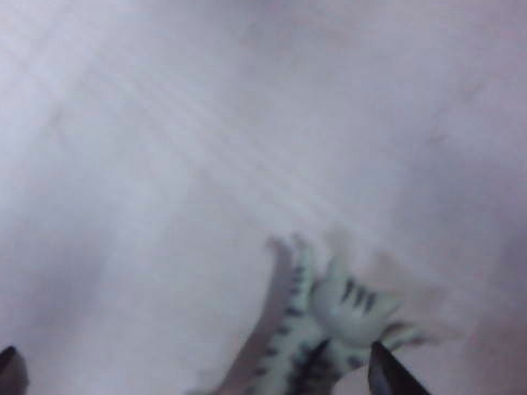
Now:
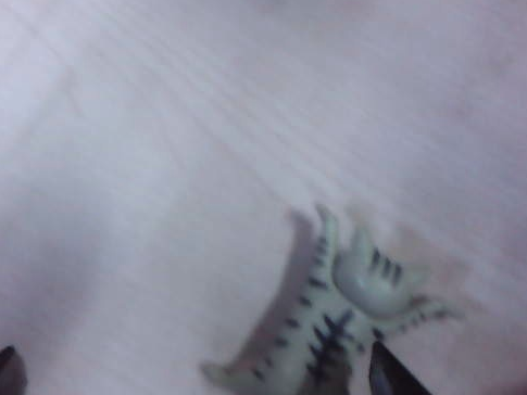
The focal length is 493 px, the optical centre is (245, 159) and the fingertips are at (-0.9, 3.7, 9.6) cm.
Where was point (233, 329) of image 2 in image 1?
[215, 357]
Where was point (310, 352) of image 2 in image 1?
[288, 380]
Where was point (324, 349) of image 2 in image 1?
[301, 378]
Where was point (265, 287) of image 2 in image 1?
[247, 315]
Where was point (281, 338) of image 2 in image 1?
[262, 366]
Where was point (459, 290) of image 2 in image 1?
[433, 316]
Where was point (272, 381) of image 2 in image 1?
out of view
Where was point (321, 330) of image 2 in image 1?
[298, 358]
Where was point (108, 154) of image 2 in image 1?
[96, 185]
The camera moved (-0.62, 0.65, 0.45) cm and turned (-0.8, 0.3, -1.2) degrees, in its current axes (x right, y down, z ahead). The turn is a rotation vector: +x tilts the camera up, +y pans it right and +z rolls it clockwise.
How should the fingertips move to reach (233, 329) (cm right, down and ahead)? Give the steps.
In image 1: (215, 357)
Lens distortion: small
Corrected for the turn = (215, 357) rotated by (0.8, -0.3, 1.2) degrees = (209, 348)
Shift in x = 209 - 233 = -24 px
Pixels from centre = 209 - 245 = -36 px
Depth = (focal length * move right - pixels from centre * move ahead) / shift = (493 * (-0.62) - (-36) * 0.45) / (-24) = (-305.66 - (-16.2)) / (-24) = -289.46 / (-24) = 12.1 cm
Right of the camera = (x - centre x) * depth / focal length = (233 - 245) * 12.1 / 493 = -0.3 cm
Down from the camera = (y - centre y) * depth / focal length = (329 - 159) * 12.1 / 493 = 4.2 cm
From the fingertips = (right, down, depth) - fingertips = (-0.3, 4.2, 12.1) - (-0.9, 3.7, 9.6) = (0.6, 0.5, 2.5) cm
Between the fingers? no
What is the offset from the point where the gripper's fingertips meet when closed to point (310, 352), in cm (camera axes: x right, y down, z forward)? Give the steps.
In image 1: (288, 380)
Lens distortion: small
Corrected for the turn = (288, 380) rotated by (0.8, -0.3, 1.2) degrees = (281, 373)
Shift in x = 281 - 310 = -29 px
Pixels from centre = 281 - 245 = 36 px
Depth = (focal length * move right - pixels from centre * move ahead) / shift = (493 * (-0.62) - 36 * 0.45) / (-29) = (-305.66 - 16.2) / (-29) = -321.86 / (-29) = 11.1 cm
Right of the camera = (x - centre x) * depth / focal length = (310 - 245) * 11.1 / 493 = 1.5 cm
Down from the camera = (y - centre y) * depth / focal length = (352 - 159) * 11.1 / 493 = 4.3 cm
From the fingertips = (right, down, depth) - fingertips = (1.5, 4.3, 11.1) - (-0.9, 3.7, 9.6) = (2.4, 0.6, 1.5) cm
Between the fingers? maybe
